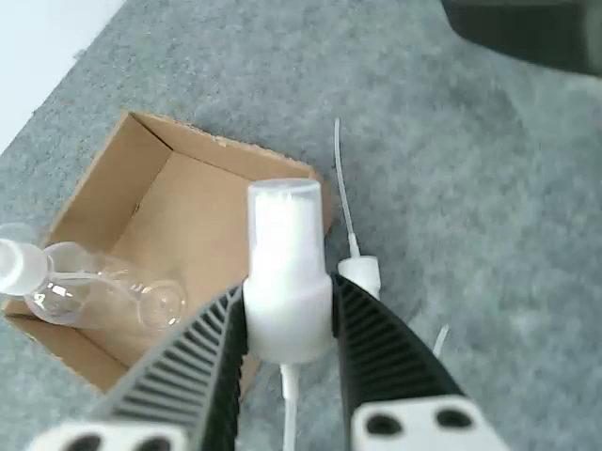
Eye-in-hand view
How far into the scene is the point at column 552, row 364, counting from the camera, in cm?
21.7 cm
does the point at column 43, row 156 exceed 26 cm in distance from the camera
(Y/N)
Y
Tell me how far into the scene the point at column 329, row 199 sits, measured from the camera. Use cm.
28.1 cm
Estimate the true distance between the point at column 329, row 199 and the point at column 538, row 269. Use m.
0.128 m
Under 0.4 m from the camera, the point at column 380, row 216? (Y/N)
Y
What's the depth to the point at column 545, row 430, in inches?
8.2 in
